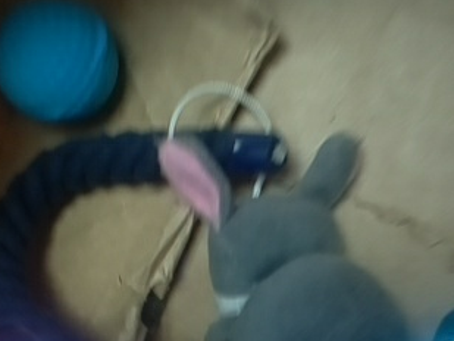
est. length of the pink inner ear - 1.0 inches
